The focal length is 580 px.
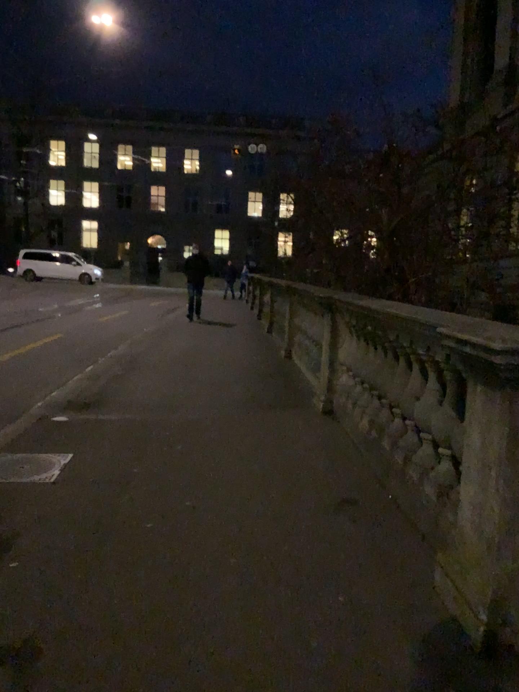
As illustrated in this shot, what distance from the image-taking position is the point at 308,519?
117 inches

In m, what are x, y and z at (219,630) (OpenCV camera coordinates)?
(-0.14, 1.04, 2.07)

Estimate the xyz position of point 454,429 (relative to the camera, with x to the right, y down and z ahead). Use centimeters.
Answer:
(93, 43, 275)

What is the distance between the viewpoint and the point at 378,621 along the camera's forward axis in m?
2.12

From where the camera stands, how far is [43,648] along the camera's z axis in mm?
1956

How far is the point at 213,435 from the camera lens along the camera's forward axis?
14.4 ft

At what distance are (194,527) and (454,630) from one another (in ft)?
4.28

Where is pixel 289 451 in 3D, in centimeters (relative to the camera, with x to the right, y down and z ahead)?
(21, 79, 404)

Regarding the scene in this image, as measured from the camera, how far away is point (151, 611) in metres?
2.18

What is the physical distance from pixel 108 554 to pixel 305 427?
7.54 feet

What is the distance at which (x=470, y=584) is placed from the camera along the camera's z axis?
2.02m

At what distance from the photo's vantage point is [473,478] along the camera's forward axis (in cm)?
211

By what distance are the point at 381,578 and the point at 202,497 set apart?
1177mm

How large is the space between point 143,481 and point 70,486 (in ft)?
1.36

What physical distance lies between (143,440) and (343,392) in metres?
1.68

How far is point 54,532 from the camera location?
110 inches

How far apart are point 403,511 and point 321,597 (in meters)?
0.92

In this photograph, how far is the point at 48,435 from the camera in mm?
4289
